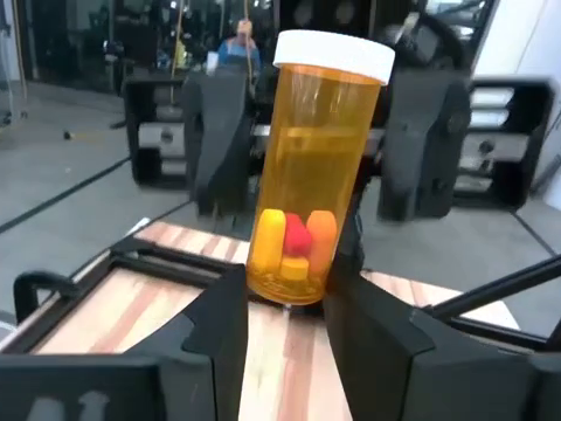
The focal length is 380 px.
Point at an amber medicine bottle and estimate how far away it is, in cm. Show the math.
Pixel: (313, 174)
Edges: (284, 303), (338, 34)
Span in the image = √((338 - 284)² + (303 - 34)²) = 274 px
Physical span ≈ 6.8 cm
Distance = focal length · physical span / span in the image = 380 · 6.8 / 274 = 9.4 cm
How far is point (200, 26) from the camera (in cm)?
440.0
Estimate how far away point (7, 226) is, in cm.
253.4
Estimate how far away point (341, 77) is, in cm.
8.6
